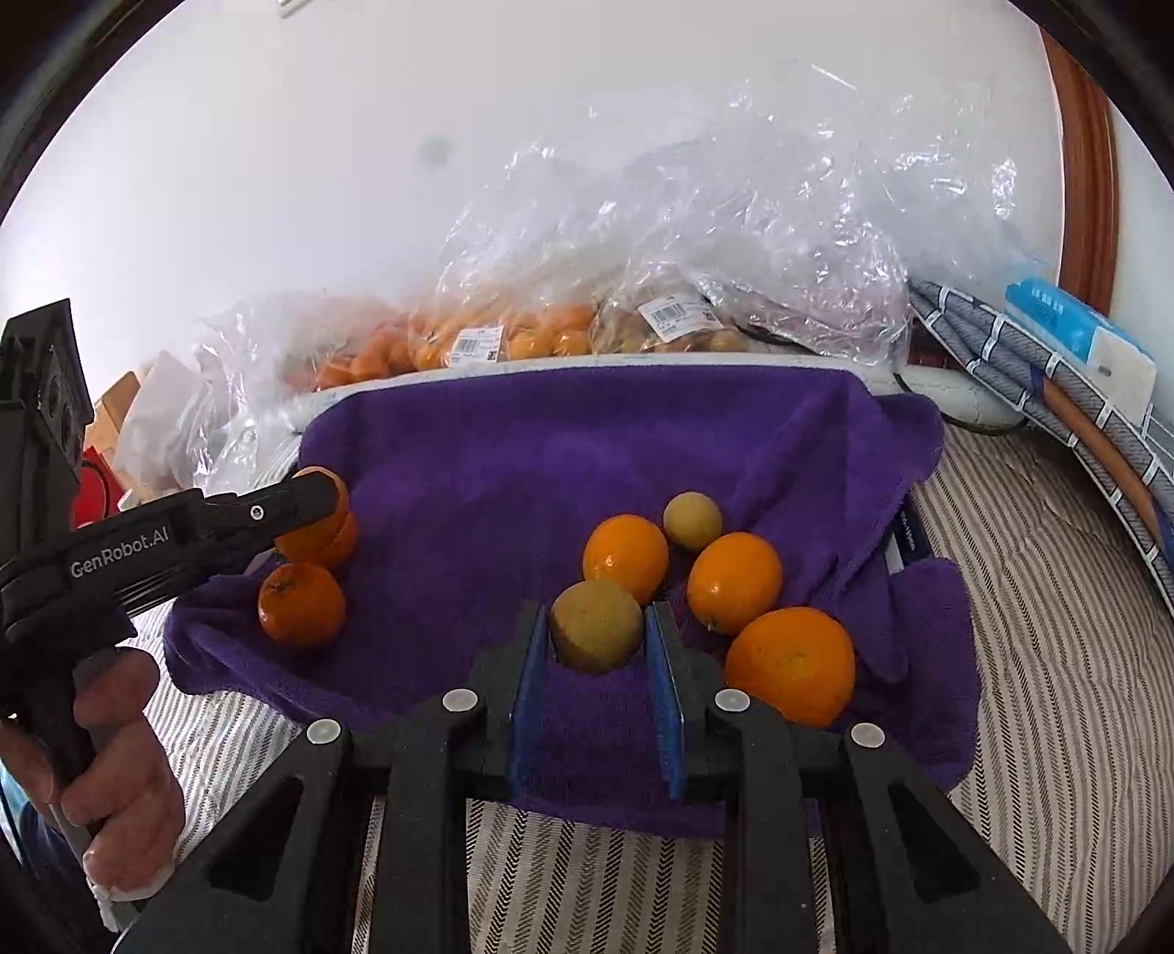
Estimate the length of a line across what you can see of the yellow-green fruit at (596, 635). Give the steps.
Physical size ≈ 2.5 cm
Edges: (596, 580), (596, 673)
Size in pixels = 673 − 580 = 93 px
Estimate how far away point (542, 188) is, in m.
0.314
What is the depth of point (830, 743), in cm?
6.7
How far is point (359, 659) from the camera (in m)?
0.167
